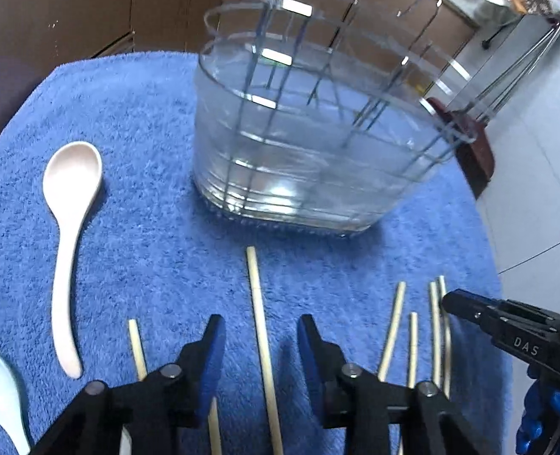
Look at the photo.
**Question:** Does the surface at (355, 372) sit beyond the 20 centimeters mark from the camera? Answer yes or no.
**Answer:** No

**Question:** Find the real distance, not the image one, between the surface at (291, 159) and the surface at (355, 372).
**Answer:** ~10.2 centimeters

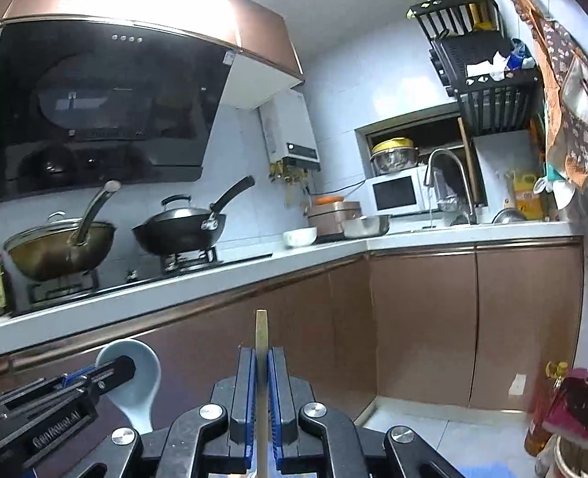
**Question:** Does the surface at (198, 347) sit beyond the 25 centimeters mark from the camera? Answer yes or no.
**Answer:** Yes

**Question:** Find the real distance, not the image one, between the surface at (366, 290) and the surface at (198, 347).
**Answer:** ~75.2 centimeters

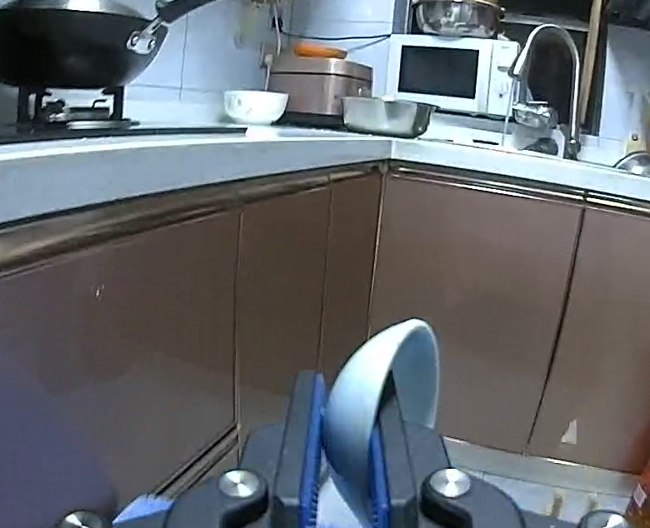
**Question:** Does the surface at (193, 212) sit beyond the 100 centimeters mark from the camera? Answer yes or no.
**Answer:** No

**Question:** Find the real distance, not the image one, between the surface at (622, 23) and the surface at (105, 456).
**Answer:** ~168.5 centimeters

